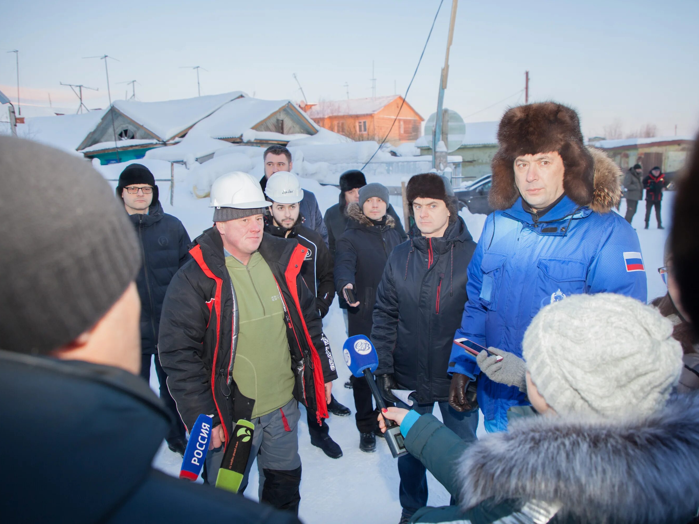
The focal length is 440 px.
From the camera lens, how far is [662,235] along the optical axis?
37.2 ft

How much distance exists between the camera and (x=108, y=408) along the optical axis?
0.57 metres

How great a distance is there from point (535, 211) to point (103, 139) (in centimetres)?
2953

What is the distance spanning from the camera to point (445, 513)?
1.24 m

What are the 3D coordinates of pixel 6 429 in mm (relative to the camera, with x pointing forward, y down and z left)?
(505, 188, 386)

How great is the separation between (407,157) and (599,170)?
16.1m

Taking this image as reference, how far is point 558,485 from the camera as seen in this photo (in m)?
0.99

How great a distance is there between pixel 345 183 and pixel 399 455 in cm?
384

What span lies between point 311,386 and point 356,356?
68 cm

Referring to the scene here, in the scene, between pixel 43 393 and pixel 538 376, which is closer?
pixel 43 393

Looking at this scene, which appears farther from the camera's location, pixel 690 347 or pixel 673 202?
pixel 690 347

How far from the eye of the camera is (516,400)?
233 centimetres

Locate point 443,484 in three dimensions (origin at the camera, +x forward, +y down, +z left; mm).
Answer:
(1447, 742, -315)

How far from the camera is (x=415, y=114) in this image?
6145cm

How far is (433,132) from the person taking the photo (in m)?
9.84

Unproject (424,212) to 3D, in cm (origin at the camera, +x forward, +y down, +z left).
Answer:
(306, -35, -53)

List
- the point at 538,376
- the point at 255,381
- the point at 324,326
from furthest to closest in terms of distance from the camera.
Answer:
the point at 324,326, the point at 255,381, the point at 538,376

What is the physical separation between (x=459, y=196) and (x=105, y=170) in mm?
13883

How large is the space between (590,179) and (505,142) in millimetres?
520

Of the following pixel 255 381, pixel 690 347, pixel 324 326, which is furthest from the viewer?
pixel 324 326

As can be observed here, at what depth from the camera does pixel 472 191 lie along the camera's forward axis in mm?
15204

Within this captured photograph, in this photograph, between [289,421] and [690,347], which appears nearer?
[690,347]

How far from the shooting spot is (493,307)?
7.64 feet
